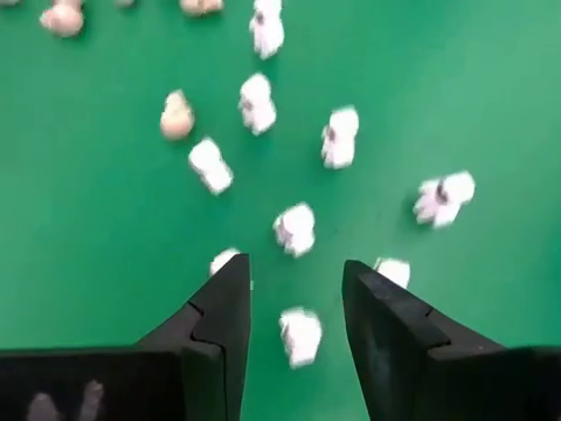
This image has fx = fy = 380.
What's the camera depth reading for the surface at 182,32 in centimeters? ~21.8 cm
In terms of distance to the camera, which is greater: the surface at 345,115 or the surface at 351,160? the surface at 351,160
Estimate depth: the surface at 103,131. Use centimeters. ~19.8 cm
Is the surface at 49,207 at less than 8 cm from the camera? no
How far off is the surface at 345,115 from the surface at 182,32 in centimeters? ~11.5 cm
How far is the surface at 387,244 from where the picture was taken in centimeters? ~18.6 cm
